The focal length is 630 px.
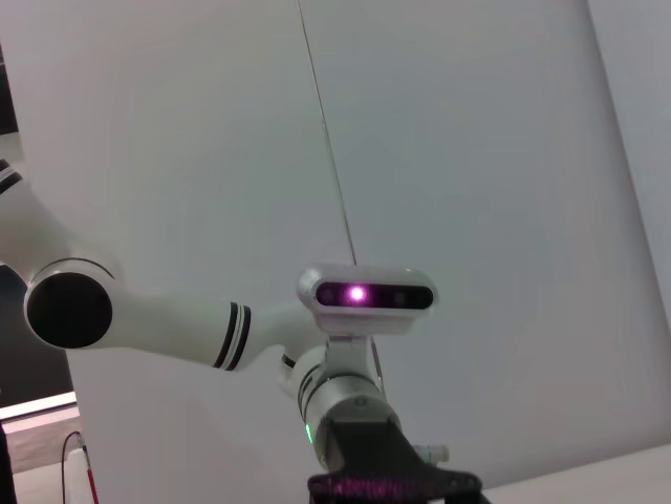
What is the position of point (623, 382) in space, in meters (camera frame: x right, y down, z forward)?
(0.349, 0.160, 0.798)

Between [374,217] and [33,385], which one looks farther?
[33,385]

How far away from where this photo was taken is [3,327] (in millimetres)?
3491

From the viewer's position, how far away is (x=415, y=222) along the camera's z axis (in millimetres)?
789

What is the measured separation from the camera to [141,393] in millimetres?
726

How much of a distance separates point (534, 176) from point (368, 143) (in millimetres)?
213

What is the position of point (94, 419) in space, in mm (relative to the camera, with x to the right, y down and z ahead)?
(-277, 185, 717)

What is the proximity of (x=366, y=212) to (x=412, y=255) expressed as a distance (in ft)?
0.26

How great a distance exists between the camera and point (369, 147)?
2.586 feet

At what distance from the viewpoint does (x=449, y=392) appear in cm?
79.1

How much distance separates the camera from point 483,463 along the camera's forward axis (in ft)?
2.60

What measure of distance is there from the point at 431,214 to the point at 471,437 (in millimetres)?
281

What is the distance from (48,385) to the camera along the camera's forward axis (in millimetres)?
3442

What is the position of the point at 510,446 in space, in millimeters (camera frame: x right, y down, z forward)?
(209, 239, 797)

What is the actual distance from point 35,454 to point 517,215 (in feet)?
9.27

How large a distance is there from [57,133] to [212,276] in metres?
0.24

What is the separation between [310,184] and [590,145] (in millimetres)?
356

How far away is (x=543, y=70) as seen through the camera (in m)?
0.81

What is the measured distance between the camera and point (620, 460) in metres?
0.80

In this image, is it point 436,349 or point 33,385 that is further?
point 33,385
